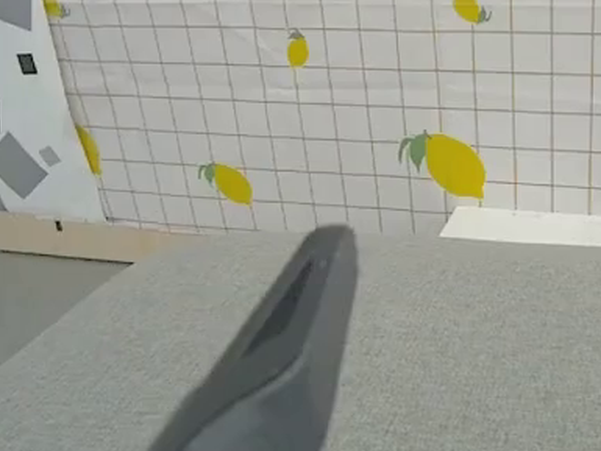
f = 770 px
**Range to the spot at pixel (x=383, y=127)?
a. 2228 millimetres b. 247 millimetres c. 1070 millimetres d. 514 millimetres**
c

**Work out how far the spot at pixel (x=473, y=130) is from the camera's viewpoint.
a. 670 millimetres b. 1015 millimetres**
b

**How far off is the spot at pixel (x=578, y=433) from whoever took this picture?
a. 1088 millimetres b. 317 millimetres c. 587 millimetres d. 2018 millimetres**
b

